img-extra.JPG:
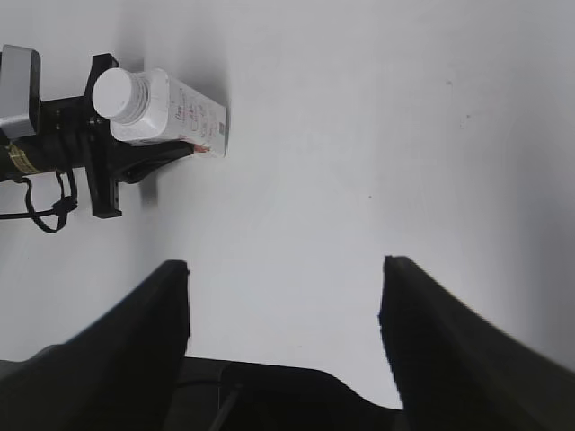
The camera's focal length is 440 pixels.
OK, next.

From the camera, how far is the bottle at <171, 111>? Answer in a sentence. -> That's 35.3 centimeters.
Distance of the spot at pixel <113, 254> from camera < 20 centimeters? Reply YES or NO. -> NO
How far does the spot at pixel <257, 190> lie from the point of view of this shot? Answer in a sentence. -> I'd estimate 42.5 centimeters.
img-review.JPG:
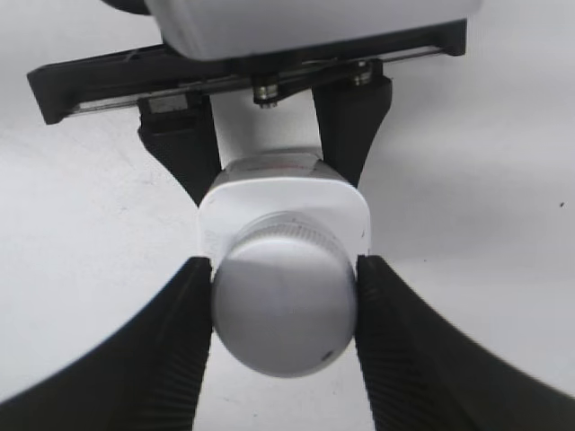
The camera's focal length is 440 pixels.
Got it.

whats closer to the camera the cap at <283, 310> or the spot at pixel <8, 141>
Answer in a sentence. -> It's the cap at <283, 310>.
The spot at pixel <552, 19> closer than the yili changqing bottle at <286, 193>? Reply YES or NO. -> NO
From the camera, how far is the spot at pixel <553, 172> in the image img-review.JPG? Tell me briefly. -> Roughly 23.6 centimeters from the viewpoint.
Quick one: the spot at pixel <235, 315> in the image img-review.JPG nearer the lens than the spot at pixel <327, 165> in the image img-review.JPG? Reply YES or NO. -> YES
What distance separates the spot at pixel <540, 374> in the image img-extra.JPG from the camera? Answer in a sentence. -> The depth is 6.8 centimeters.
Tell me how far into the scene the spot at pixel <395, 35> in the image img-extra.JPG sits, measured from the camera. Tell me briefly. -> 38.6 centimeters, roughly.
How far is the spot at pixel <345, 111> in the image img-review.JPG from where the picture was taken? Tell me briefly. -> Estimated at 16.4 centimeters.
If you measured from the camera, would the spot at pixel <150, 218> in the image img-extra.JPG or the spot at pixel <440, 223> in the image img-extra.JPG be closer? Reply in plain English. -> Looks like the spot at pixel <440, 223> in the image img-extra.JPG.
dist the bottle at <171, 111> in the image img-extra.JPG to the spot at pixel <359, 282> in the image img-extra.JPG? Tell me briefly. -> Roughly 21.2 centimeters.
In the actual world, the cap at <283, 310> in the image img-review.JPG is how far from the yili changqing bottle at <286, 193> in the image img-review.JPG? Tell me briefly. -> Around 4.0 centimeters.
